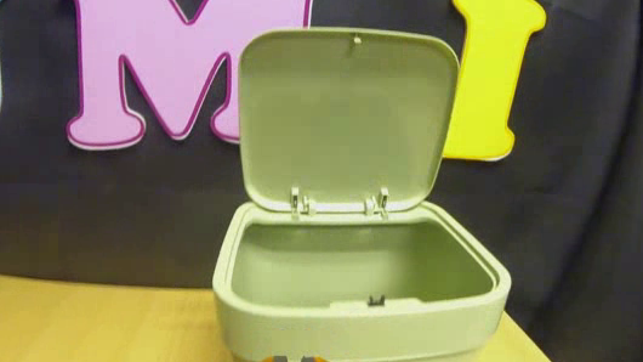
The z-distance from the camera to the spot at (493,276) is 24.4 centimetres.
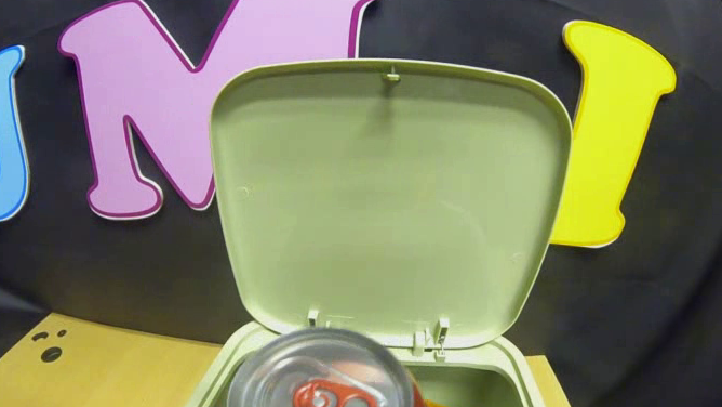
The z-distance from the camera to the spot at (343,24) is 26.1 centimetres.
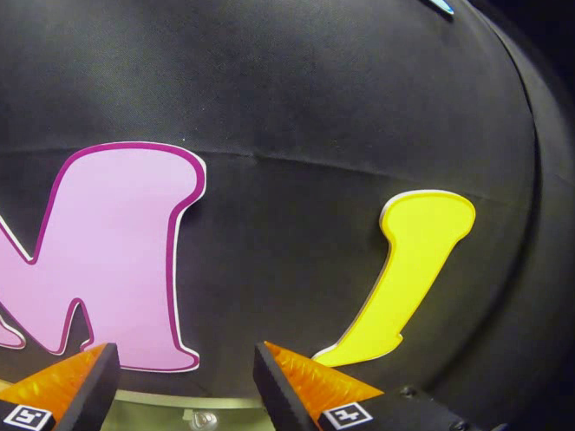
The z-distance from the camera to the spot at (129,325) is 22.8 centimetres.
